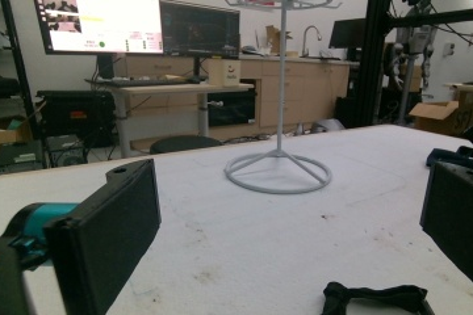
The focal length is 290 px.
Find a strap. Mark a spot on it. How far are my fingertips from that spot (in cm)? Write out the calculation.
Where the fingertips would meet: pixel (286, 176), depth ≈ 11.4 cm
Strap: pixel (405, 297), depth ≈ 16.5 cm
Ahead = object depth − fingertip depth = 16.5 − 11.4 = 5.1 cm
Right of the fingertips ≈ 7.4 cm
Down from the fingertips ≈ 7.4 cm
Distance = √(ahead² + right² + down²) = √(5.1² + 7.4² + 7.4²) = 11.6 cm
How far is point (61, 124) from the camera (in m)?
2.335
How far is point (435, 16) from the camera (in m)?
1.173
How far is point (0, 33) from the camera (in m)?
2.209
